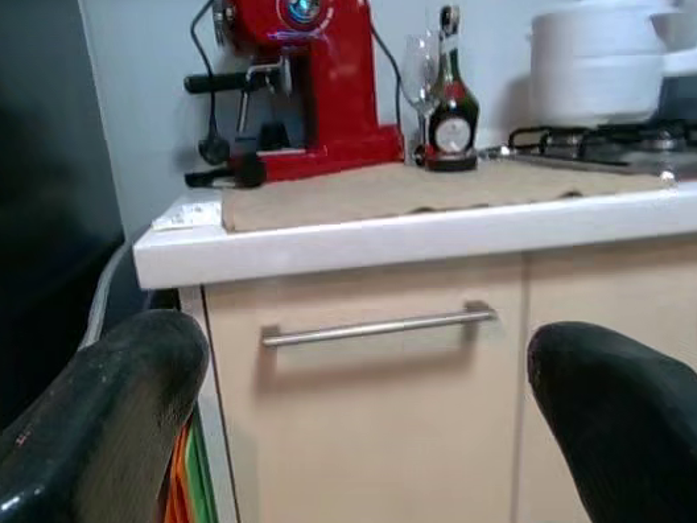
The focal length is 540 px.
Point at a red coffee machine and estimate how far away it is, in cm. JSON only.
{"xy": [300, 23], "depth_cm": 71.0}
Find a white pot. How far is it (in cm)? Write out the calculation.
Pixel: (576, 90)
Edge pixels: (635, 55), (639, 122)
Size in the image = √((639 − 635)² + (122 − 55)²) = 67 px
Real size ≈ 9.6 cm
Depth = focal length × real size / size in the image = 540 × 9.6 / 67 = 77.4 cm
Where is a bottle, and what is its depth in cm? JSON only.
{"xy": [453, 126], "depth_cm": 86.0}
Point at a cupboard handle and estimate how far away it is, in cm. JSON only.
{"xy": [475, 313], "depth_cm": 47.5}
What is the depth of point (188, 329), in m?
0.096
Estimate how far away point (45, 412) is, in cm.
6.4
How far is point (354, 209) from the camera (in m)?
0.497
